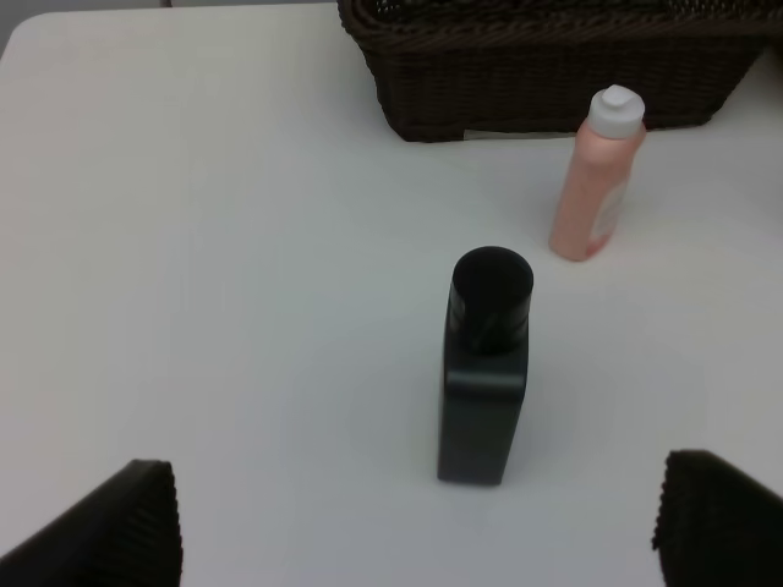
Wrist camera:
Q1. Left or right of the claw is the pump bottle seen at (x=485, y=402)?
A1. Right, no doubt.

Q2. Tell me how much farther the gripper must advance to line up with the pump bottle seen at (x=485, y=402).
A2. 0.155 m.

